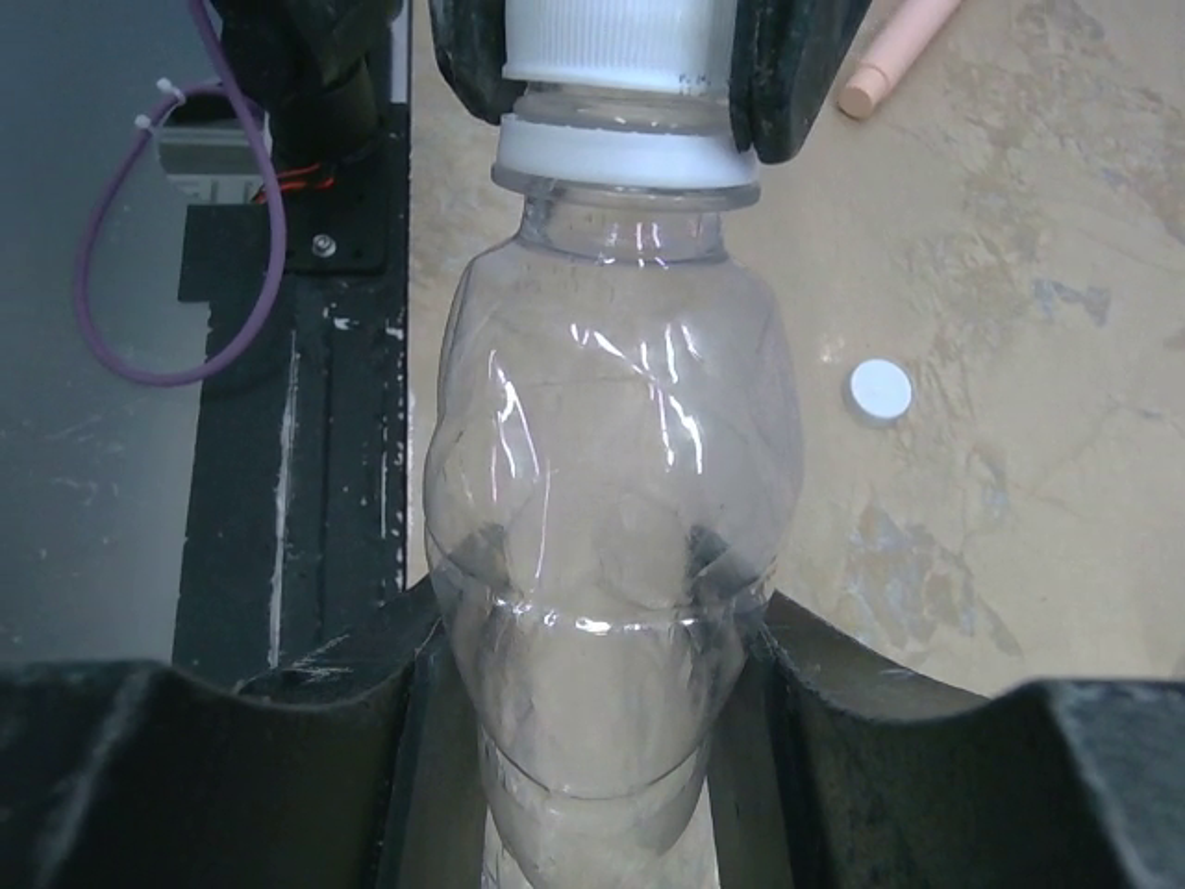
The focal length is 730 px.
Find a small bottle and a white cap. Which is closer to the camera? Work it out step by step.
Small bottle: pixel (615, 473), depth ≈ 8.1 cm
White cap: pixel (878, 384), depth ≈ 43.9 cm
Compare the depths: 8.1 < 43.9
Closer to the camera: small bottle
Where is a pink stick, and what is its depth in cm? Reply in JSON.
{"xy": [882, 73], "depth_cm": 49.9}
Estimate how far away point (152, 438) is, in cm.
38.8
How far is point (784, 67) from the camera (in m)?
0.07
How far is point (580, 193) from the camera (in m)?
0.08
